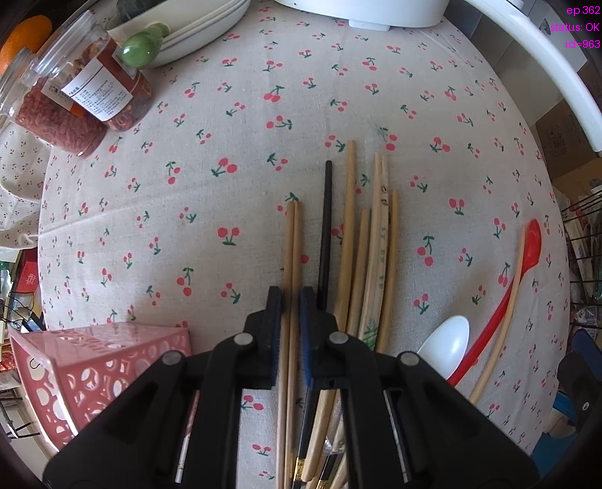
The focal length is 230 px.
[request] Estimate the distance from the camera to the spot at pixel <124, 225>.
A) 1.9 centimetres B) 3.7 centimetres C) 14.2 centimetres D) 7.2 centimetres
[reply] C
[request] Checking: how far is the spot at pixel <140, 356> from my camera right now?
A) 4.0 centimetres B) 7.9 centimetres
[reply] B
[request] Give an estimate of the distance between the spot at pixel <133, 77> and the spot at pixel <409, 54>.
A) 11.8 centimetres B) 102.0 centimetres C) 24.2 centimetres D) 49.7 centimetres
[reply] C
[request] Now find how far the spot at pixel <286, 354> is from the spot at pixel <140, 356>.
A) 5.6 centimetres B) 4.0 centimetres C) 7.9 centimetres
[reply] C
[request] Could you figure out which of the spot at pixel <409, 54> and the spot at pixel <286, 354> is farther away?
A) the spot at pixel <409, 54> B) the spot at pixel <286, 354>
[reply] A
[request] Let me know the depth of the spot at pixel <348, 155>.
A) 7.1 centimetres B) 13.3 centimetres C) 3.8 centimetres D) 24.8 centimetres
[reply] B
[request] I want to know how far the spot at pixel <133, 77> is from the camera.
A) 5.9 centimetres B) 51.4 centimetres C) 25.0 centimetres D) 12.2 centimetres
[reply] D
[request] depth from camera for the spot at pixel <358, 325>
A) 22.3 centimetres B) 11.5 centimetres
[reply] B
